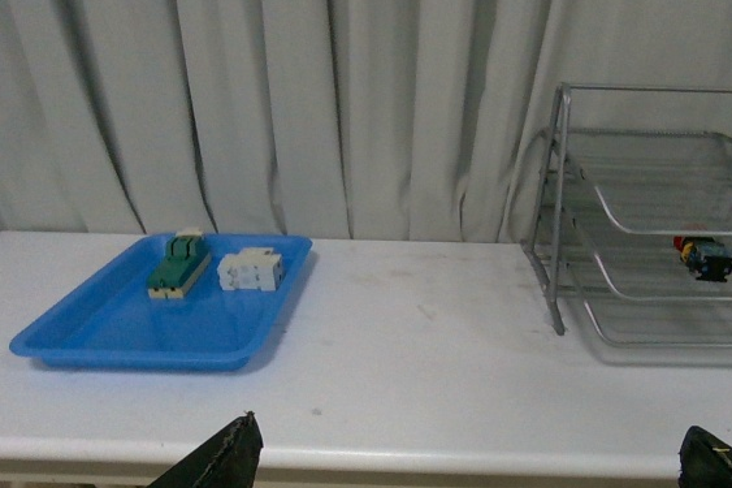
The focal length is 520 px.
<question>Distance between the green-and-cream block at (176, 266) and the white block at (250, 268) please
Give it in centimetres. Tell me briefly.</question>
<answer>approx 10.5 cm</answer>
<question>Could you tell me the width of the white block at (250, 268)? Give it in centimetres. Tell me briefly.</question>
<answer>roughly 8.4 cm</answer>
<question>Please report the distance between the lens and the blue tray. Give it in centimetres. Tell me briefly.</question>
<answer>The camera is 60.6 cm from the blue tray.</answer>
